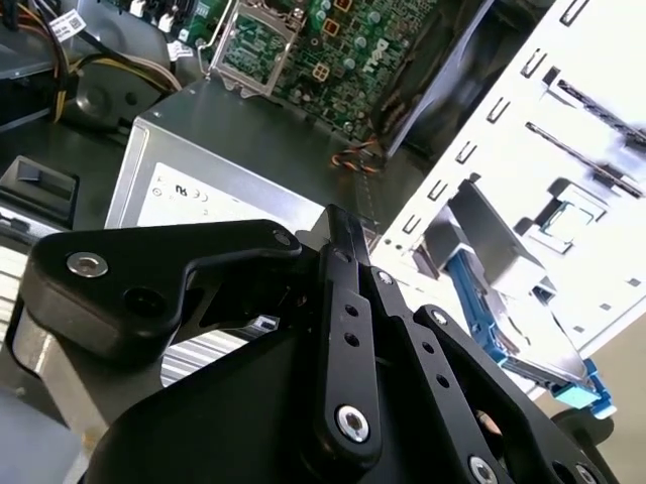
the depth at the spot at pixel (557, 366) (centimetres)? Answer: Depth: 30 centimetres.
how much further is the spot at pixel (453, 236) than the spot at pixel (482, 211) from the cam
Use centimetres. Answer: 5 centimetres more distance.
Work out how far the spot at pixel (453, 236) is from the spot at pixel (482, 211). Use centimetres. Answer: It's about 6 centimetres.
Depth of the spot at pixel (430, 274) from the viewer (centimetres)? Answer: Roughly 29 centimetres.
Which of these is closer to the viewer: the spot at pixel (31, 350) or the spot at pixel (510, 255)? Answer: The spot at pixel (31, 350) sits closer.
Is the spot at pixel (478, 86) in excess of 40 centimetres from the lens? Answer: No.
